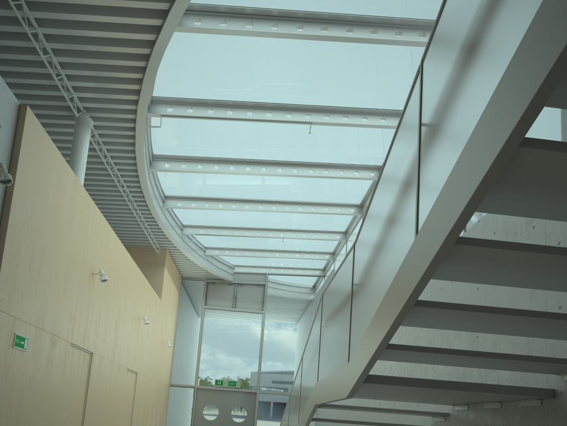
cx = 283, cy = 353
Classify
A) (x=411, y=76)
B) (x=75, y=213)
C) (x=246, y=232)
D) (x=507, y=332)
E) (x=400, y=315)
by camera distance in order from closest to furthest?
(x=400, y=315) < (x=507, y=332) < (x=75, y=213) < (x=411, y=76) < (x=246, y=232)

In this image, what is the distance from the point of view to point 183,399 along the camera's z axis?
1492 centimetres

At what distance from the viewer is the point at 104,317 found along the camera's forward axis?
7678mm

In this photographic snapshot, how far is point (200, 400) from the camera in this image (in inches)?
591

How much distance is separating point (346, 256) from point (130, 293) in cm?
619

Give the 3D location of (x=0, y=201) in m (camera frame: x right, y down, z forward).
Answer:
(-2.68, -1.45, 4.45)

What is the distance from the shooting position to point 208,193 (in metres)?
10.3

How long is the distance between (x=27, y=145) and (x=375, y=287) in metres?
3.94

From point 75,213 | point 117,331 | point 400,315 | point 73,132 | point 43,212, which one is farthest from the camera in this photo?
point 117,331

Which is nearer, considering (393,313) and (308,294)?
(393,313)

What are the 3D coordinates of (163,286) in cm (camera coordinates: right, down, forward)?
(-317, -179, 1246)

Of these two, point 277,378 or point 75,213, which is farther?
point 277,378

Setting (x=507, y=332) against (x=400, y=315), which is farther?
(x=507, y=332)

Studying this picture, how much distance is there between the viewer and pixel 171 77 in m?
6.61

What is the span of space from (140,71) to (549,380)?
18.9ft

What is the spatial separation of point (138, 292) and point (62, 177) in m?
4.23

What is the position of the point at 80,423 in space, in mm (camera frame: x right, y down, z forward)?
(-3028, 1031, 6999)

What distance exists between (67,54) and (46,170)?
1556 mm

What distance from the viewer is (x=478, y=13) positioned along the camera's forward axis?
5.99 feet

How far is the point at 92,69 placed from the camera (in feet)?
19.0

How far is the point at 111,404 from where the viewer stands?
27.7ft

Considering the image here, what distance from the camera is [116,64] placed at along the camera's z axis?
5671 mm

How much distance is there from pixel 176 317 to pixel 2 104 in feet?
35.2
